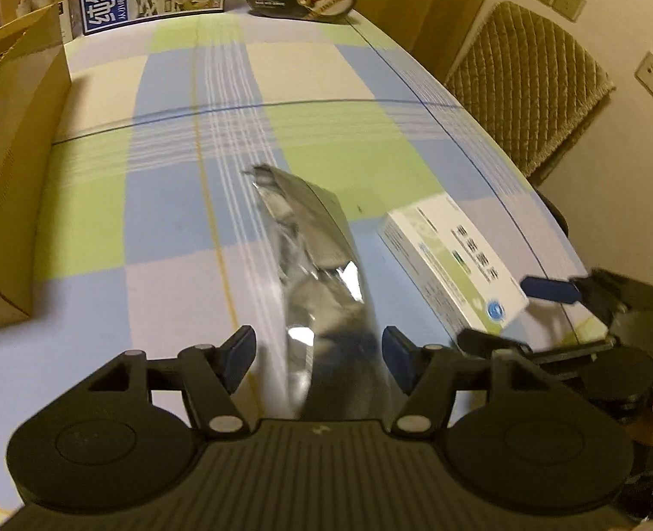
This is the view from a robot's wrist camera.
From this vantage point, how far off is the quilted chair? If it isn't there, say "null".
=> roughly 62.6 cm
Distance of the box at (x=452, y=265) from the lens? If it isn't there, say "null".
=> roughly 22.7 cm
